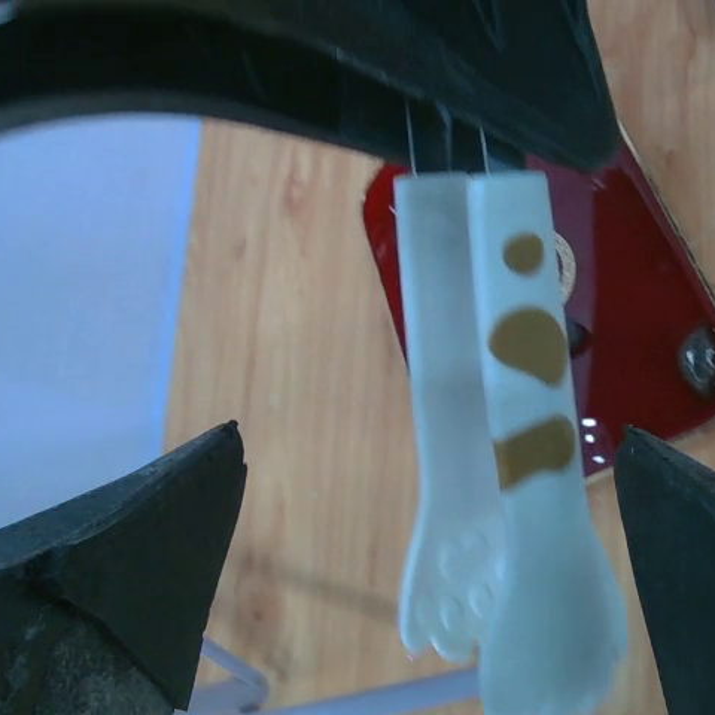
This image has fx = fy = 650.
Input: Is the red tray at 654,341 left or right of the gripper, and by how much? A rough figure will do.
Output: right: 10 cm
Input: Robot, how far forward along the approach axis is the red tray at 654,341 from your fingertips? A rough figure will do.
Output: 12 cm
